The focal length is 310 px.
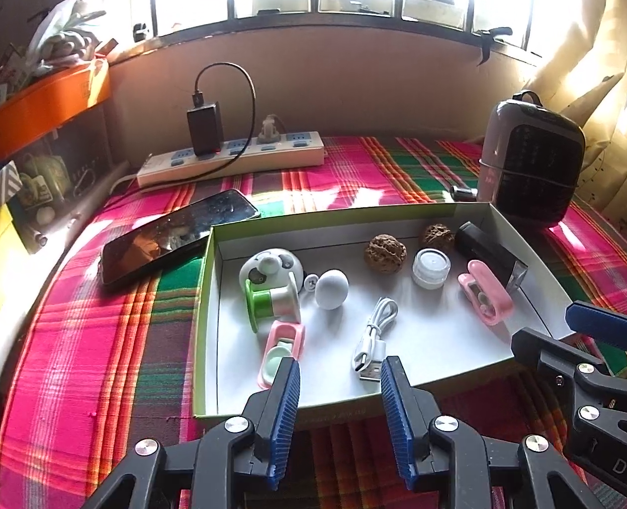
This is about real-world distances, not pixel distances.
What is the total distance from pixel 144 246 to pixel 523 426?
0.324 metres

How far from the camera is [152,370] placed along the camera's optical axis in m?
0.169

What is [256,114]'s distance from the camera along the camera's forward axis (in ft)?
1.593

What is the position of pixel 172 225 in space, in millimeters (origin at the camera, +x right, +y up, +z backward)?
(-137, 31, -275)

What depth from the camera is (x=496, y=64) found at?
16.49 inches

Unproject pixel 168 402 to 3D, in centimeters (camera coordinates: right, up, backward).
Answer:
(-8.9, -8.5, -15.3)

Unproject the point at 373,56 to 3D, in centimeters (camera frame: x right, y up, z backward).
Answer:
(9.1, 33.7, -43.2)

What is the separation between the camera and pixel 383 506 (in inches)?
4.19

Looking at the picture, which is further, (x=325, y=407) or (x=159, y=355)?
(x=159, y=355)

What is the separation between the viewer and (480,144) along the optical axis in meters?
0.494

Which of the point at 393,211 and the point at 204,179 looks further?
the point at 204,179

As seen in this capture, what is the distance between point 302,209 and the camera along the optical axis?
29.6 cm

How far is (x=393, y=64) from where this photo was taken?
44.0cm

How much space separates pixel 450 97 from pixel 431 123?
0.065m

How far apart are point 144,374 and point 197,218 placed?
6.19 inches

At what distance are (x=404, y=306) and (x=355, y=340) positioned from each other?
45mm

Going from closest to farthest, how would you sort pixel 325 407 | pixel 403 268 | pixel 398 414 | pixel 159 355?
pixel 398 414, pixel 325 407, pixel 159 355, pixel 403 268

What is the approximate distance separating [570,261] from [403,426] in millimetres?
296

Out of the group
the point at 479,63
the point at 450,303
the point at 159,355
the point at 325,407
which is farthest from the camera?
the point at 479,63

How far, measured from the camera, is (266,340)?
0.183 m

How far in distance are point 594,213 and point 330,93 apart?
478mm

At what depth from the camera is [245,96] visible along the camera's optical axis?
46.5 centimetres
